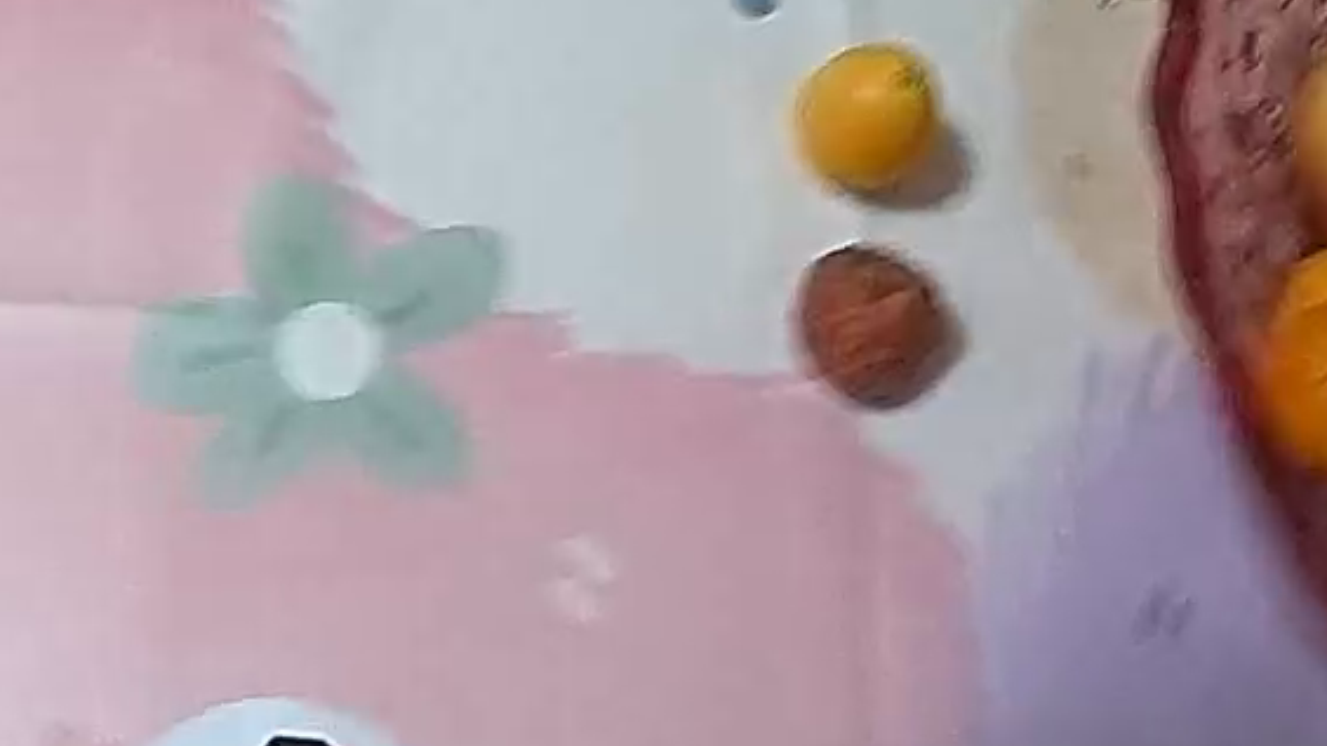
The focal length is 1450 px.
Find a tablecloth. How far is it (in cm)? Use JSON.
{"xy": [142, 577], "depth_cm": 25.5}
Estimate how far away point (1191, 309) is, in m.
0.269
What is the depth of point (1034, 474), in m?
0.325
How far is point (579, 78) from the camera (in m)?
0.324
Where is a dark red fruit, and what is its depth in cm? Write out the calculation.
Location: (876, 323)
Endpoints: (816, 381), (926, 271)
Apparent span = √((926 - 816)² + (381 - 271)²) = 156 px
Physical span ≈ 3.2 cm
Distance from the camera = focal length × physical span / apparent span = 1450 × 3.2 / 156 = 29.7 cm
